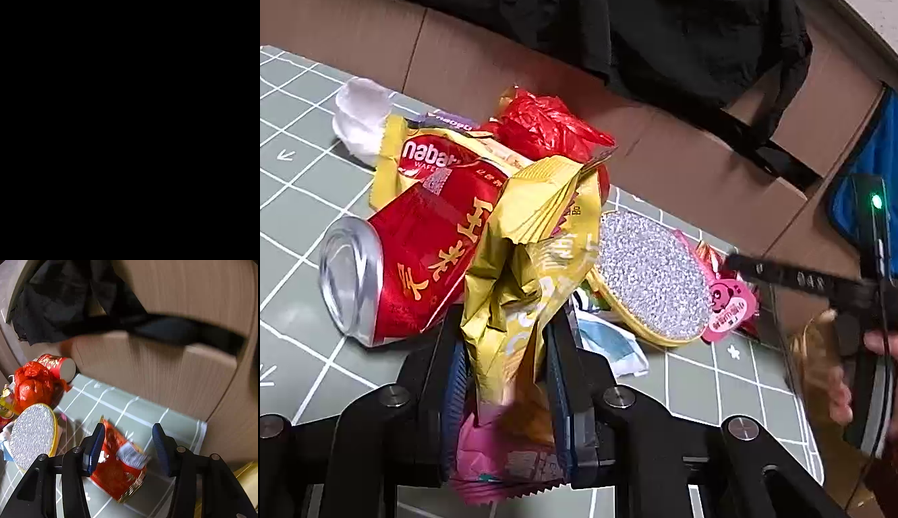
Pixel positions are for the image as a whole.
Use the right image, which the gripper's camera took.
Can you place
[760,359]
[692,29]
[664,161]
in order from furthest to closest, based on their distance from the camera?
[664,161] → [760,359] → [692,29]

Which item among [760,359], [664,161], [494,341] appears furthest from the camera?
[664,161]

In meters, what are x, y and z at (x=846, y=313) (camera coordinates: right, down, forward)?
(0.205, 0.046, 0.266)

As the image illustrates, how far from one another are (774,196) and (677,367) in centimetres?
24.0

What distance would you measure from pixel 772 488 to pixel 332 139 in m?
0.33

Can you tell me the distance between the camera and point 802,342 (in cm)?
42.8

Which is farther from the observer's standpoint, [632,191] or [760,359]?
[632,191]

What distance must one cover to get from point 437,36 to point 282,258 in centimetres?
25.2

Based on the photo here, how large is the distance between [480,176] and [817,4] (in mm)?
345

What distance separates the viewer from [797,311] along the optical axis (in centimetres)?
51.6

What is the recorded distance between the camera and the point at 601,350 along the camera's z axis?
22.5cm

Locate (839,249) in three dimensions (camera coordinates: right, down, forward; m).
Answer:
(0.335, -0.001, 0.455)

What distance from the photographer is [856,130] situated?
1.172ft

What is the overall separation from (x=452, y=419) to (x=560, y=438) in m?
0.02

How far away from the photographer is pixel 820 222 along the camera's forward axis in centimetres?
43.1

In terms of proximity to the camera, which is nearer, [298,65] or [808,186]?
[298,65]

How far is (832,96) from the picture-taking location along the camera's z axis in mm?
339

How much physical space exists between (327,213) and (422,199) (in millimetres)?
79

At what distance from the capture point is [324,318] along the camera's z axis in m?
0.18

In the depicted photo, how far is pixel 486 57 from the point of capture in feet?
1.11

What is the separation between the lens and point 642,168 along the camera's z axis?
15.90 inches

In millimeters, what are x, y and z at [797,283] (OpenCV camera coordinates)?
(165, 22, 281)

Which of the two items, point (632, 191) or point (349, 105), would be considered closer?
point (349, 105)
